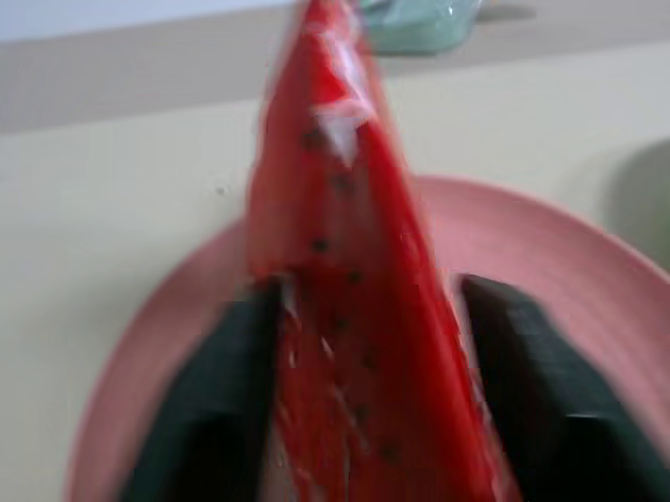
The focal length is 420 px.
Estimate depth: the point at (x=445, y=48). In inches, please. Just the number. 13.4
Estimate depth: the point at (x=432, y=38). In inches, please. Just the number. 13.2
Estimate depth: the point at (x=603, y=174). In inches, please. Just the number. 8.4
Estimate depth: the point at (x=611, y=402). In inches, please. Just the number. 2.5
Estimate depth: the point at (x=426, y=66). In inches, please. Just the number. 12.9
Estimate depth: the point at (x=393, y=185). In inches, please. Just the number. 3.1
